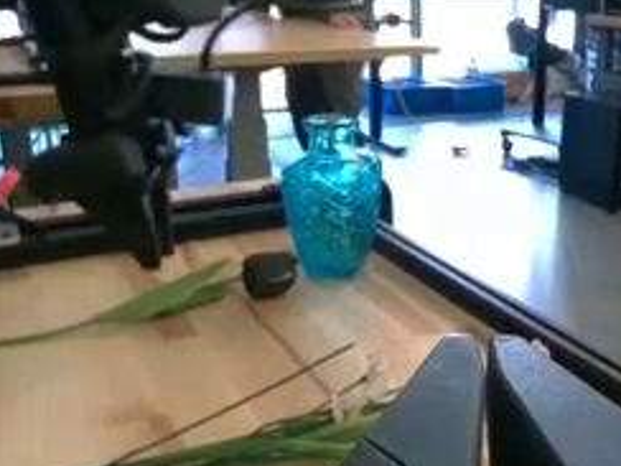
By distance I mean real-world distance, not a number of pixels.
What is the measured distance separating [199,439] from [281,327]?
14.9 centimetres

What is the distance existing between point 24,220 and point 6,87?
3.622ft

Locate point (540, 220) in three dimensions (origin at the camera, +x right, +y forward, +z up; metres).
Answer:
(1.010, 3.543, 0.056)

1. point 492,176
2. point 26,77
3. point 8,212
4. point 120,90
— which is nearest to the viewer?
point 120,90

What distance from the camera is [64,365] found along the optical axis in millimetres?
556

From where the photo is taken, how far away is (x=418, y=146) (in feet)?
16.218

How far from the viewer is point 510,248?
10.544 feet

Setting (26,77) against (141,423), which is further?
(26,77)

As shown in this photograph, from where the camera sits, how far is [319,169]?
2.127 feet

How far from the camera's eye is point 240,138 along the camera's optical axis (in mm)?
1910

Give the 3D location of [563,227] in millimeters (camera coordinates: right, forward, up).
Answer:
(1073, 3412, 22)

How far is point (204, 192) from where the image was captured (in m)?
0.878

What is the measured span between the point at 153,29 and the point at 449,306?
283 mm

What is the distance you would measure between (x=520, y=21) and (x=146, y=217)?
465.1 cm

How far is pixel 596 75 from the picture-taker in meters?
3.986

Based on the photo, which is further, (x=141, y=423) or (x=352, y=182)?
(x=352, y=182)

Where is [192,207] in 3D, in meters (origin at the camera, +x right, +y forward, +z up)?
(-0.113, 0.840, 0.025)

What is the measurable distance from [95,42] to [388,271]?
0.963ft

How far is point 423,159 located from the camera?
15.132 feet

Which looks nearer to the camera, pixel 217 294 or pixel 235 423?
pixel 235 423

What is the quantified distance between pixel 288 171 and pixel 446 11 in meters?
4.552

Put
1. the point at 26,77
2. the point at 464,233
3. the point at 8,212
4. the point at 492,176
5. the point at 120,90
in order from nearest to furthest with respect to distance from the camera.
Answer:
the point at 120,90 → the point at 8,212 → the point at 26,77 → the point at 464,233 → the point at 492,176

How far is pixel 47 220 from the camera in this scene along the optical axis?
0.795m
